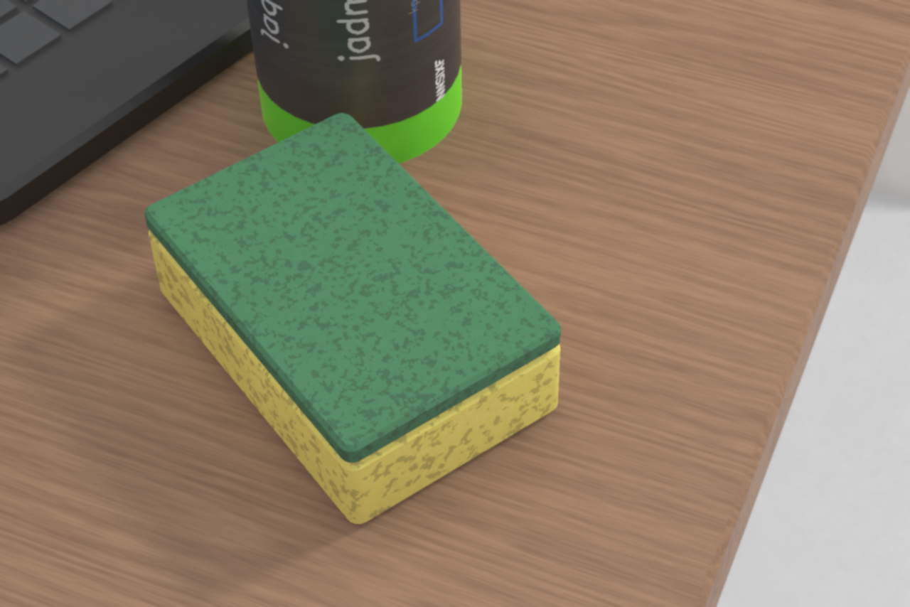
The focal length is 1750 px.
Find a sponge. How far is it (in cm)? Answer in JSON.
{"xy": [355, 313], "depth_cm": 39.4}
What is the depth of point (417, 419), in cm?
37.7
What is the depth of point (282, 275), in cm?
40.2
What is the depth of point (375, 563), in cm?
38.6
